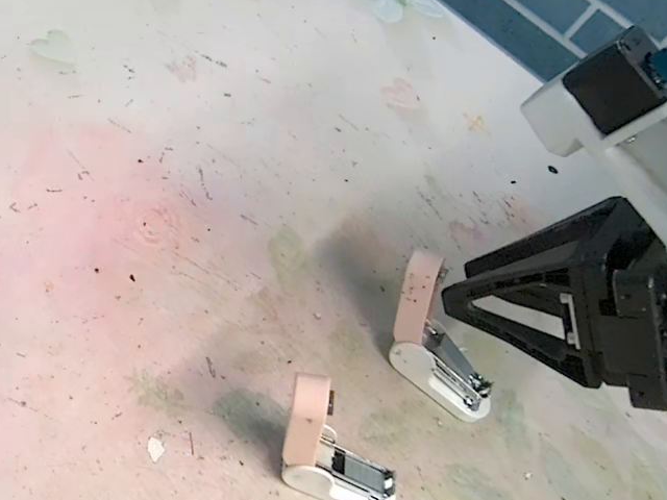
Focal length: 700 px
[INFO] the point at (x=58, y=418) depth (cm): 34
[INFO] the point at (x=258, y=25) depth (cm): 61
[INFO] the point at (x=154, y=145) depth (cm): 48
